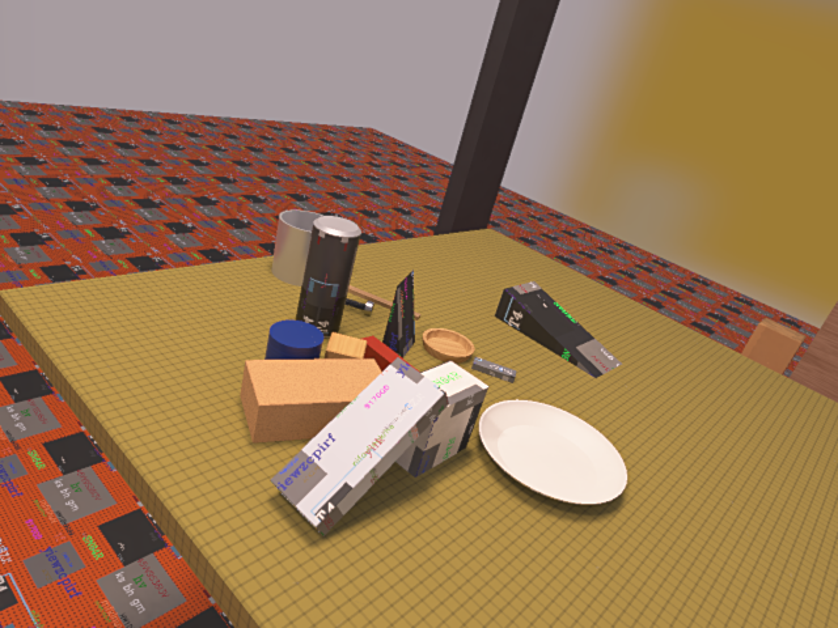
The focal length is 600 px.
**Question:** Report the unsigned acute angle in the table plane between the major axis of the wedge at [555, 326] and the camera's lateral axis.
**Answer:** 43 degrees

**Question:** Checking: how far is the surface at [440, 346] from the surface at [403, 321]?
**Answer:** 77 mm

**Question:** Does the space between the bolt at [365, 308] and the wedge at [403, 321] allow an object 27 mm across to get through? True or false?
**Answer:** true

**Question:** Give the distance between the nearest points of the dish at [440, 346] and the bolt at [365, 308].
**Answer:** 75 mm

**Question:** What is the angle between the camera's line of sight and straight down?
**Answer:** 65 degrees

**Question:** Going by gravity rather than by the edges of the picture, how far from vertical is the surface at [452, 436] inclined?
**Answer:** 0 degrees

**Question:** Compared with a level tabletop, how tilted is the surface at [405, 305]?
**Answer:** 74 degrees

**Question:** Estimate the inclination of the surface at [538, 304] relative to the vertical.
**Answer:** 75 degrees

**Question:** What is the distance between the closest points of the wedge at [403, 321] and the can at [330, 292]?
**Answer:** 56 mm

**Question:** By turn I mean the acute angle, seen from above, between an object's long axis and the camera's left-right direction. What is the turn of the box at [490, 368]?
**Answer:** 14 degrees

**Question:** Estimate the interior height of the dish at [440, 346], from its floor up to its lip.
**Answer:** 9 mm

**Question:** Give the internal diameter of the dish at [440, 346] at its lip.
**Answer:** 58 mm

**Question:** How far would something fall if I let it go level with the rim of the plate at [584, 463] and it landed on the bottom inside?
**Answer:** 15 mm

